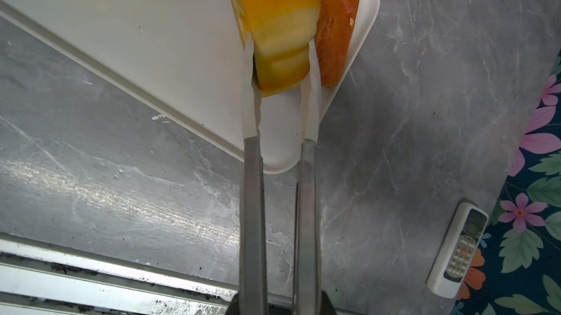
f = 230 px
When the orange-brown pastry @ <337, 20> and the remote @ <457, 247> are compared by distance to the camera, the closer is the orange-brown pastry.
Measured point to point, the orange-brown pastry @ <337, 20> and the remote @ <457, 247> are 0.332 m apart.
